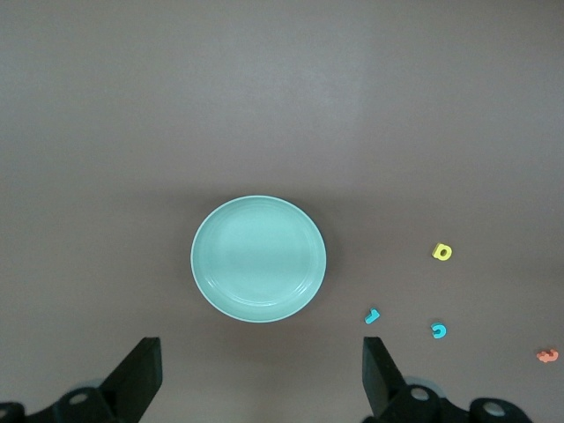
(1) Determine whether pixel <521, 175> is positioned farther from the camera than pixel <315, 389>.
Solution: No.
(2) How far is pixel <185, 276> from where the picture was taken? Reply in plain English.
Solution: I'd estimate 53 cm.
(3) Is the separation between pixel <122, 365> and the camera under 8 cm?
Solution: No.
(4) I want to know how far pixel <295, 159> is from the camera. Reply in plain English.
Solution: Approximately 49 cm.
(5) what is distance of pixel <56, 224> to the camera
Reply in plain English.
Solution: Approximately 51 cm.
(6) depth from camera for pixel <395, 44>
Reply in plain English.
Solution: About 46 cm from the camera.
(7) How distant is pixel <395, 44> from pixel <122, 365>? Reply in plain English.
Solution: 49 cm or so.
